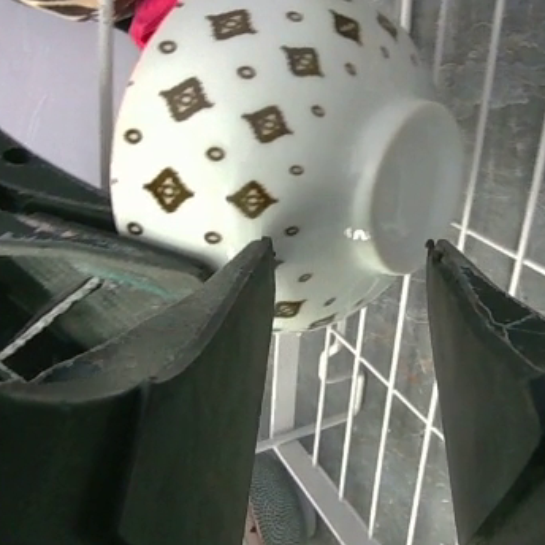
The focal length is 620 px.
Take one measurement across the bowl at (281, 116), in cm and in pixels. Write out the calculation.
Actual size ≈ 8.0 cm
Edge pixels: (216, 264), (376, 8)
Size in pixels = √((376 − 216)² + (264 − 8)²) = 302 px
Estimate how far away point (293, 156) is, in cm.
14.7
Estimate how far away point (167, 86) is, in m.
0.149
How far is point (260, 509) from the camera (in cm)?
39.0
